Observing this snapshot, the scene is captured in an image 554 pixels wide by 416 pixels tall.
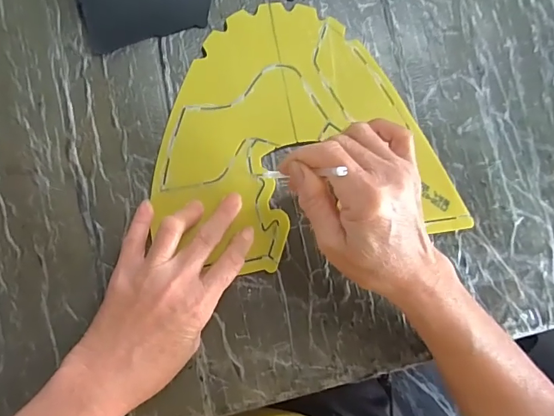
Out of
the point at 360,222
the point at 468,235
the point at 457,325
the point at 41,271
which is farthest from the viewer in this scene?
the point at 468,235

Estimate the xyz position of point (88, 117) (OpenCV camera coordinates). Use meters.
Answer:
(-0.150, -0.072, 0.337)

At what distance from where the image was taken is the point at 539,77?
0.40 meters

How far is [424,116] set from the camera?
1.262ft

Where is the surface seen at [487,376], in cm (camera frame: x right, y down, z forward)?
(13.7, 11.0, 29.4)

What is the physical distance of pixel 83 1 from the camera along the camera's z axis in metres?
0.33

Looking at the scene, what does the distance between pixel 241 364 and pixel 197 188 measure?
0.463 ft

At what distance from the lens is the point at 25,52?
0.33 meters

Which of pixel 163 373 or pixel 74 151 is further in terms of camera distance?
pixel 74 151

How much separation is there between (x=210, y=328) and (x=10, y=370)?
0.14m

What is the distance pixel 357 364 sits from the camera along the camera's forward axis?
0.35 meters

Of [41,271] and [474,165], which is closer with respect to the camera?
[41,271]

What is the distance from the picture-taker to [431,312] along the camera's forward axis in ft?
0.94

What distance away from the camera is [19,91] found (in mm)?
328

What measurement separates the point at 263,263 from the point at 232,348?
0.07m

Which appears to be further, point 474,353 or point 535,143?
point 535,143

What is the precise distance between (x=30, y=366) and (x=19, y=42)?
0.25m

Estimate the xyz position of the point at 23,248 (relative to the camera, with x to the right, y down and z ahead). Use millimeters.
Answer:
(-190, 30, 318)

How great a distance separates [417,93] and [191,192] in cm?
21.5

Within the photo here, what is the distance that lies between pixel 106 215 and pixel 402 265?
0.720ft

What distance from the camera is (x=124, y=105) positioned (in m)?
0.34

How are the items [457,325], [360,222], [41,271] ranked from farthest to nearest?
[41,271], [457,325], [360,222]

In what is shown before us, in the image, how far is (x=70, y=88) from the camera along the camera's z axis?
335 mm
